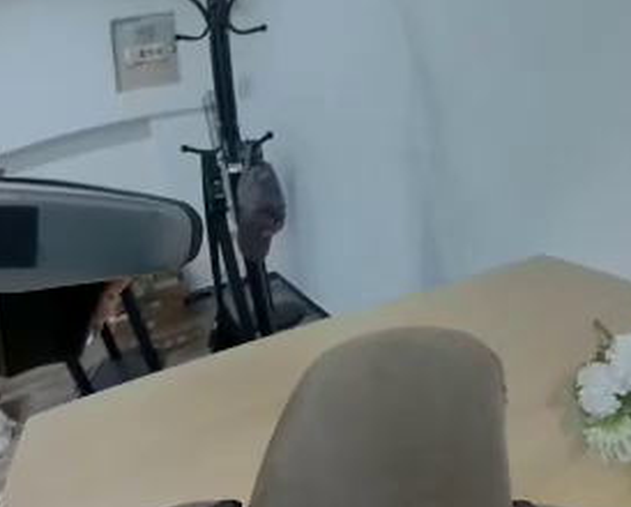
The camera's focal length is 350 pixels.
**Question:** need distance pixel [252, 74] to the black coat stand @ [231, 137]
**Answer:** 82 in

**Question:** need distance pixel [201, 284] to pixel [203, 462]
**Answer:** 119 in

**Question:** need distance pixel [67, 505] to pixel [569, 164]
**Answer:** 40 in

